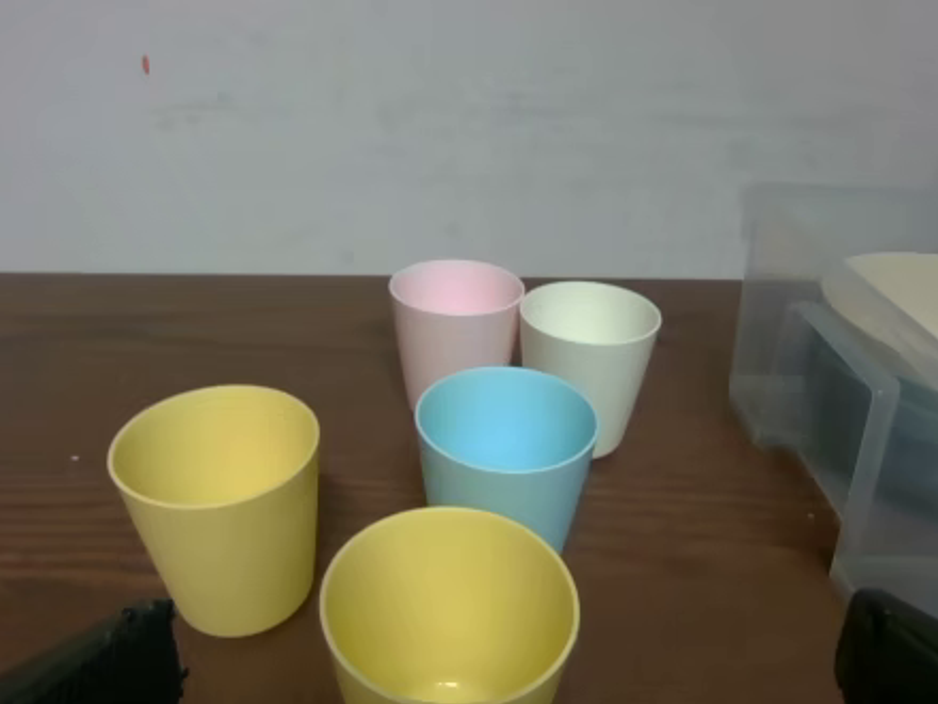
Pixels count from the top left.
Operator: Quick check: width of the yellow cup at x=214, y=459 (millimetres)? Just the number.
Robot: 64
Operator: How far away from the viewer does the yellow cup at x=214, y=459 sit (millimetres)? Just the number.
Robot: 293
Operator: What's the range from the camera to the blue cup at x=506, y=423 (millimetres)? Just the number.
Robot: 322
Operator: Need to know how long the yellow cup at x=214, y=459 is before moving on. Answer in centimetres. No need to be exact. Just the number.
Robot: 10
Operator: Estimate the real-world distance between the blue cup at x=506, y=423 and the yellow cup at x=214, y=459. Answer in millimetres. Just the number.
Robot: 128
